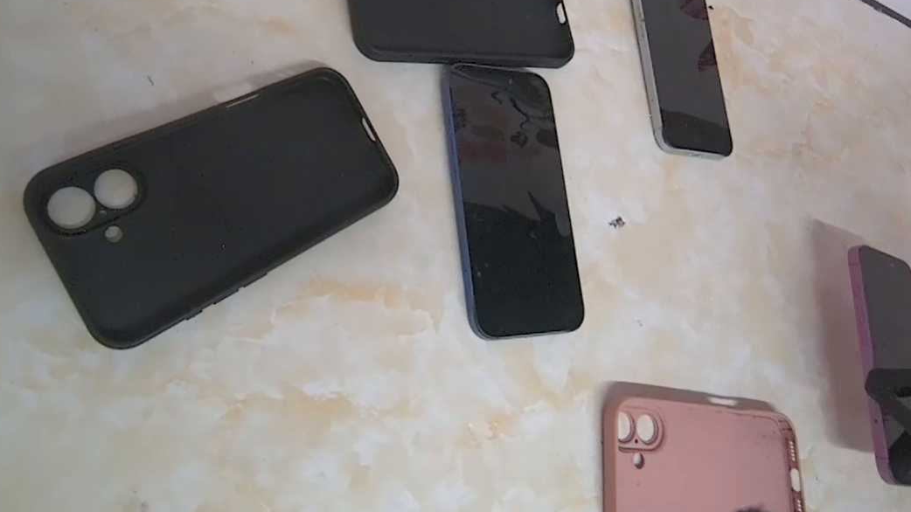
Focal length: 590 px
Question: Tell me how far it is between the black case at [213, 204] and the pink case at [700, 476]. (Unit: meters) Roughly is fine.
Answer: 0.30 m.

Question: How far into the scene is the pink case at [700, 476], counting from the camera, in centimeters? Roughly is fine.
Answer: 34 cm.

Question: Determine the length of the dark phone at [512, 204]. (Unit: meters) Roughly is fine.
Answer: 0.15 m.

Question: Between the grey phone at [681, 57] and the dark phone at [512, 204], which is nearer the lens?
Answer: The dark phone.

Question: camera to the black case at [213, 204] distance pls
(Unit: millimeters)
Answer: 260 mm.

